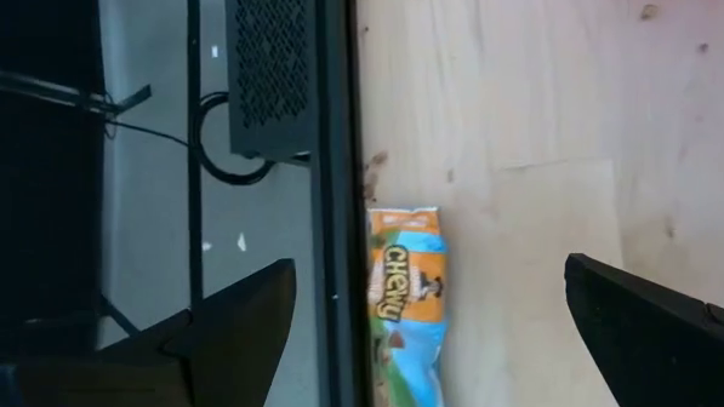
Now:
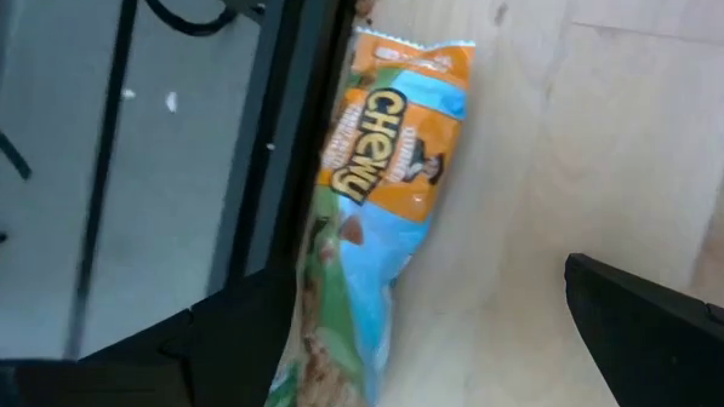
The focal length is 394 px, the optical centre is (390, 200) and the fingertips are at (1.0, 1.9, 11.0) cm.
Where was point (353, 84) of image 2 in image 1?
[374, 245]
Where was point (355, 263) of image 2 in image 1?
[404, 360]
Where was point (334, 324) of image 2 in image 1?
[402, 404]
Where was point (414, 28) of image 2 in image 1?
[402, 196]
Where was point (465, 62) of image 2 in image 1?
[434, 219]
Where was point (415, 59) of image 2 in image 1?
[406, 221]
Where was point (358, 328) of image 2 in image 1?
[418, 403]
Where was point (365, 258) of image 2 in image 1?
[409, 355]
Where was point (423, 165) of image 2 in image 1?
[429, 287]
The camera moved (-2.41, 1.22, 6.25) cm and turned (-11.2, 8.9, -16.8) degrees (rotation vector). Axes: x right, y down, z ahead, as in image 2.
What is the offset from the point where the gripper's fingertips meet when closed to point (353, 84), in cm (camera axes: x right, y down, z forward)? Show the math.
Match in image 1: (374, 245)
Lens distortion: small
Corrected for the turn = (374, 245) rotated by (11.2, -8.9, 16.8) degrees = (311, 153)
Shift in y = 153 - 84 = 69 px
Pixels from centre = 153 - 200 = -47 px
Depth = (focal length * move down - pixels from centre * move ahead) / shift = (394 * 1.22 - (-47) * 6.25) / 69 = (480.68 - (-293.75)) / 69 = 774.43 / 69 = 11.2 cm
Right of the camera = (x - centre x) * depth / focal length = (353 - 390) * 11.2 / 394 = -1.1 cm
Down from the camera = (y - centre y) * depth / focal length = (84 - 200) * 11.2 / 394 = -3.3 cm
Offset = (right, down, depth) - fingertips = (-1.1, -3.3, 11.2) - (1.0, 1.9, 11.0) = (-2.1, -5.2, 0.2) cm
Between the fingers? no
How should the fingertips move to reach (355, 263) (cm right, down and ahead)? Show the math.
Match in image 1: (404, 360)
Lens distortion: small
Corrected for the turn = (404, 360) rotated by (11.2, -8.9, 16.8) degrees = (310, 267)
Shift in x = 310 - 355 = -45 px
Pixels from centre = 310 - 390 = -80 px
Depth = (focal length * move right - pixels from centre * move ahead) / shift = (394 * (-2.41) - (-80) * 6.25) / (-45) = (-949.54 - (-500)) / (-45) = -449.54 / (-45) = 10.0 cm
Right of the camera = (x - centre x) * depth / focal length = (355 - 390) * 10.0 / 394 = -0.9 cm
Down from the camera = (y - centre y) * depth / focal length = (263 - 200) * 10.0 / 394 = 1.6 cm
Offset = (right, down, depth) - fingertips = (-0.9, 1.6, 10.0) - (1.0, 1.9, 11.0) = (-1.9, -0.3, -1.0) cm
Between the fingers? yes
